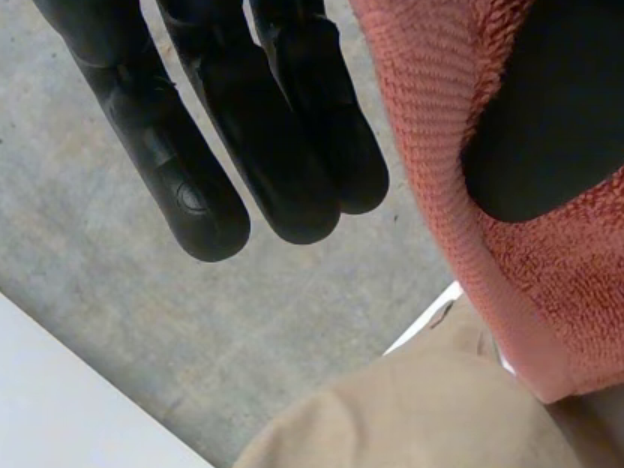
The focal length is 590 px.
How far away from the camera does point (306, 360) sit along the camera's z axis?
27.23 inches

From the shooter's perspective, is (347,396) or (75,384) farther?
(75,384)

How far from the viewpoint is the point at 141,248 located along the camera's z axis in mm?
676

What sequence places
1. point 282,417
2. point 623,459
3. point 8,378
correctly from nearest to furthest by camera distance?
point 623,459, point 282,417, point 8,378

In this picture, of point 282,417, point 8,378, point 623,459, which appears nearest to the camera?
point 623,459

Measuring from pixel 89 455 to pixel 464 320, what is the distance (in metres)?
0.413

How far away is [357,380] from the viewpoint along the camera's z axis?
1.135 ft

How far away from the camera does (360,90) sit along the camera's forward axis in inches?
25.77

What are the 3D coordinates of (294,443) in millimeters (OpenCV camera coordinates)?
(-9, 109, 307)

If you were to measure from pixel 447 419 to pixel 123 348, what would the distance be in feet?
1.597

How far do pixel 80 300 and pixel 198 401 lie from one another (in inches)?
6.92

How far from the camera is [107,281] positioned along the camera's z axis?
682 millimetres

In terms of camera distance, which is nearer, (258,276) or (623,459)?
(623,459)

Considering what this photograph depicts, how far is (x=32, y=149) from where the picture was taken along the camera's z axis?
2.179 ft

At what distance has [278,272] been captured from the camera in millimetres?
678

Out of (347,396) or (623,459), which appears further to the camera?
(347,396)

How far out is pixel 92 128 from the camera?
66.0cm

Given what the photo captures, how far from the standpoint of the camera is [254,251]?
675mm

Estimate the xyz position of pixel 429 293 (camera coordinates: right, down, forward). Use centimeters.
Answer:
(13.8, 7.0, 68.0)

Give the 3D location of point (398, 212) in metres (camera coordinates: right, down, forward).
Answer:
(0.099, -0.025, 0.669)

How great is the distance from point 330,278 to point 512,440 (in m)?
0.419

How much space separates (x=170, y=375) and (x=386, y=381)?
16.30 inches
